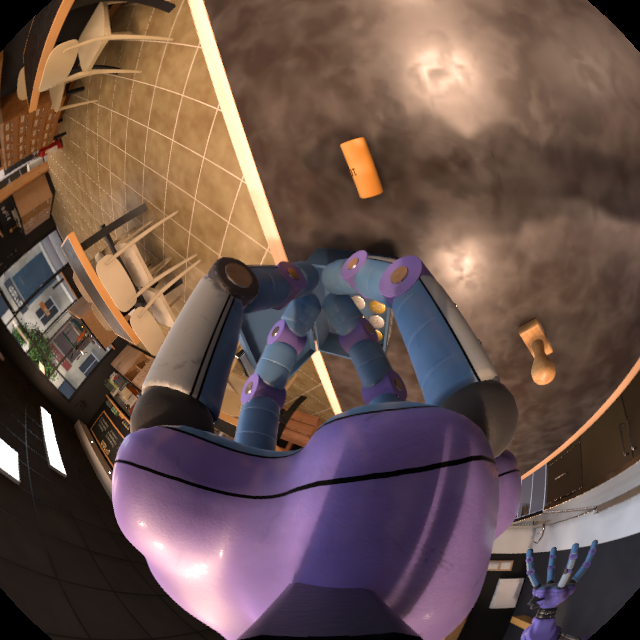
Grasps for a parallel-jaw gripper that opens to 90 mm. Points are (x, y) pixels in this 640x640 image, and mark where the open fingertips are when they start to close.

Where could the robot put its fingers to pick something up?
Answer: [[344, 171], [387, 161]]

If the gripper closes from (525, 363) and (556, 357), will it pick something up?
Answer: Yes

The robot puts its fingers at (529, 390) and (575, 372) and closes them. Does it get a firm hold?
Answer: No

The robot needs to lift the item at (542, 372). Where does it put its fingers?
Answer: [[523, 368], [559, 351]]

